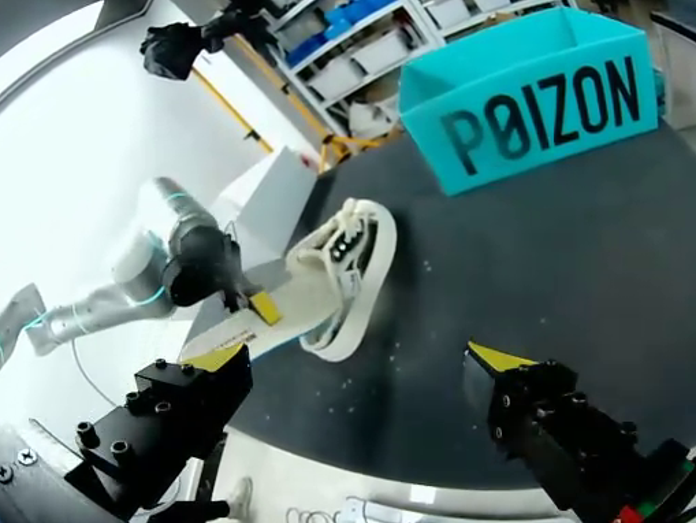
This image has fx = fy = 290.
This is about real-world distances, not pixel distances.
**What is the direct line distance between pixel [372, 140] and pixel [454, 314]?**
It's about 245.0 centimetres.

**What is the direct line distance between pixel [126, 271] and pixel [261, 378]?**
It's about 27.6 centimetres.

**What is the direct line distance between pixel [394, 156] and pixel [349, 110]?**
It's about 225.9 centimetres.

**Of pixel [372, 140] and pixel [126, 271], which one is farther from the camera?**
That would be pixel [372, 140].

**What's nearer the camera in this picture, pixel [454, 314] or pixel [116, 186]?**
Pixel [454, 314] is closer to the camera.

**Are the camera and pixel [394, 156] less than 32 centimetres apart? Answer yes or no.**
no

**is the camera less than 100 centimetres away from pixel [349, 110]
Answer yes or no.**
no

